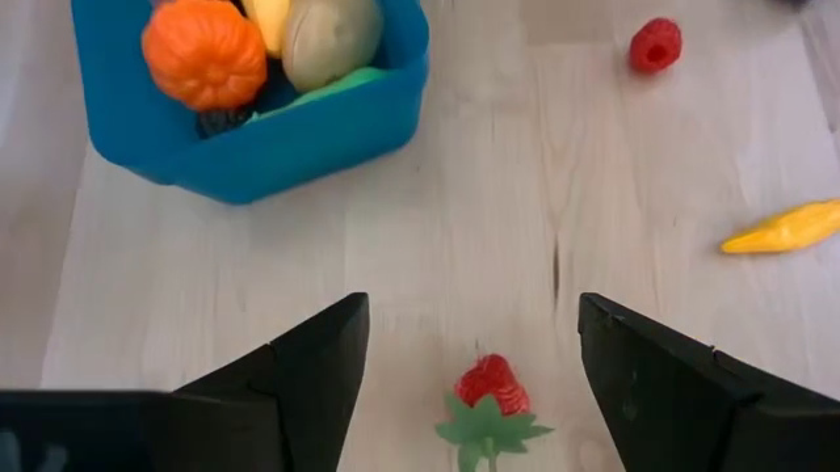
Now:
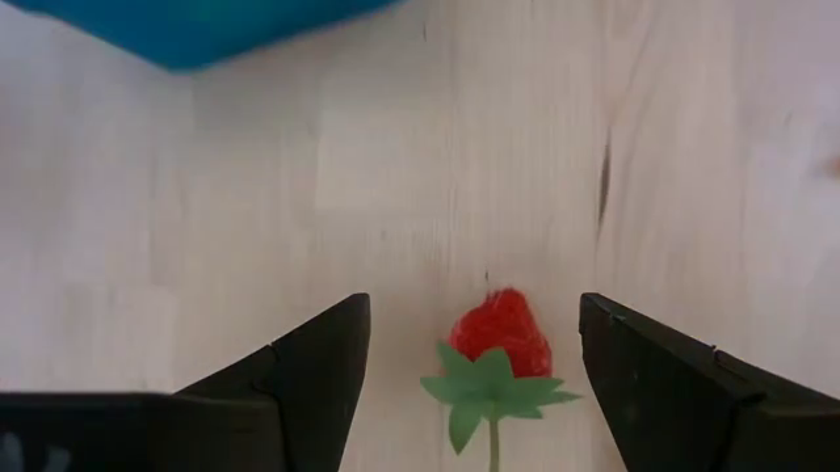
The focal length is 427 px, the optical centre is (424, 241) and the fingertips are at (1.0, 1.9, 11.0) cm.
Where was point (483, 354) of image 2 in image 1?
[479, 401]
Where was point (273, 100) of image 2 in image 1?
[309, 224]
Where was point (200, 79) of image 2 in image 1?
[254, 213]
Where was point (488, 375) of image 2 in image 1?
[484, 416]
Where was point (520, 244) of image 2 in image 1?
[498, 320]
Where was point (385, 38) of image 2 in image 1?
[390, 174]
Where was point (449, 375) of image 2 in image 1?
[455, 420]
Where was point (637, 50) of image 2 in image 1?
[569, 175]
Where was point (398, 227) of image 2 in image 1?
[408, 312]
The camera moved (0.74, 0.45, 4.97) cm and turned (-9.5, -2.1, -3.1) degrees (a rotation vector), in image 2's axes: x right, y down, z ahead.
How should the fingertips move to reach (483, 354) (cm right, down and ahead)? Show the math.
Same point in image 1: (479, 401)
Lens distortion: small, but the shift is too small to rely on once the turn is undone
Estimated depth ≈ 12.1 cm
Right of the camera = (x - centre x) * depth / focal length = (483 - 424) * 12.1 / 427 = 1.7 cm
Down from the camera = (y - centre y) * depth / focal length = (354 - 241) * 12.1 / 427 = 3.2 cm
From the fingertips = (right, down, depth) - fingertips = (1.7, 3.2, 12.1) - (1.0, 1.9, 11.0) = (0.7, 1.3, 1.1) cm
Between the fingers? maybe
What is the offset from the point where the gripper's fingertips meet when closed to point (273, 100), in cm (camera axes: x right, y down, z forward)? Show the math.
Same point in image 1: (309, 224)
Lens distortion: small
With the camera's turn undone = (309, 224) rotated by (9.5, 2.1, 3.1) degrees = (326, 147)
Disparity in x = 326 - 273 = 53 px
Pixels from centre = 326 - 424 = -98 px
Depth = (focal length * move right - pixels from centre * move ahead) / disparity = (427 * 0.74 - (-98) * 4.97) / 53 = (315.98 - (-487.06)) / 53 = 803.04 / 53 = 15.2 cm
Right of the camera = (x - centre x) * depth / focal length = (273 - 424) * 15.2 / 427 = -5.4 cm
Down from the camera = (y - centre y) * depth / focal length = (100 - 241) * 15.2 / 427 = -5.0 cm
From the fingertips = (right, down, depth) - fingertips = (-5.4, -5.0, 15.2) - (1.0, 1.9, 11.0) = (-6.4, -6.9, 4.2) cm
Between the fingers? no
